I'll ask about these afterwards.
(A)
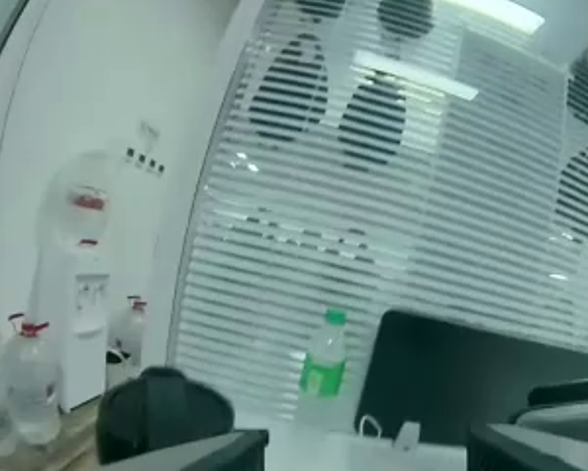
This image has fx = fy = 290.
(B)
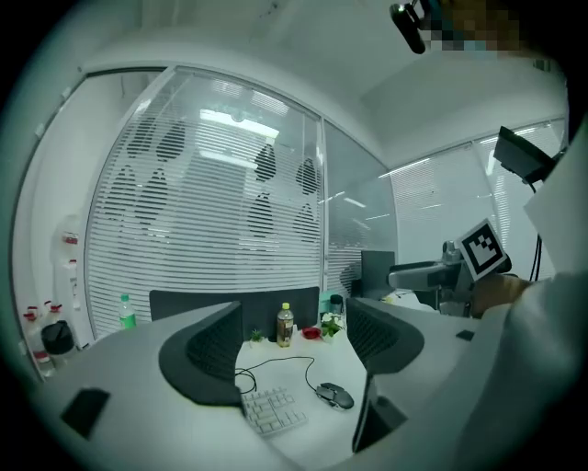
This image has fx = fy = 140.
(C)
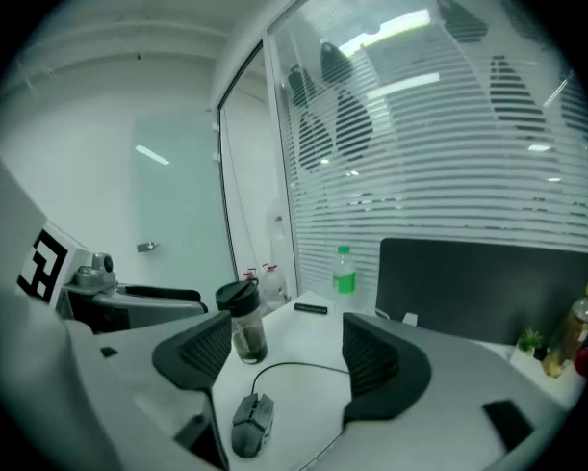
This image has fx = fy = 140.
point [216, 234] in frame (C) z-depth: 48 inches
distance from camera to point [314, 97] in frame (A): 23 inches
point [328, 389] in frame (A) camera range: 15 inches
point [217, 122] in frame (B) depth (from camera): 24 inches
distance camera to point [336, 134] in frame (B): 42 inches
